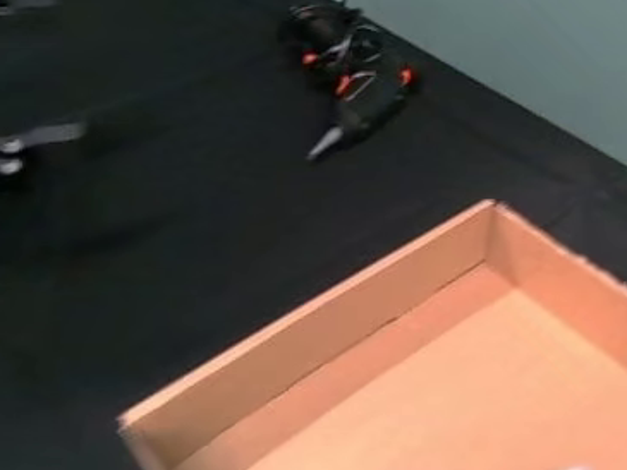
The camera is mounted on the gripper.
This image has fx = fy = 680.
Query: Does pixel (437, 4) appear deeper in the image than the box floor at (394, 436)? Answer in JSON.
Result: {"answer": true}
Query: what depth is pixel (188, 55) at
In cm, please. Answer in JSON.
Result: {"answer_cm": 54.5}
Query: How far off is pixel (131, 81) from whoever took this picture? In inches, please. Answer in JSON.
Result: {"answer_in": 20.4}
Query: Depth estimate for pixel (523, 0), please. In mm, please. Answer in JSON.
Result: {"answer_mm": 792}
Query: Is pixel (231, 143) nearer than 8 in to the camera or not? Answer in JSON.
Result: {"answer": false}
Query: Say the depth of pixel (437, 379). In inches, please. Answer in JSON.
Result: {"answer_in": 11.9}
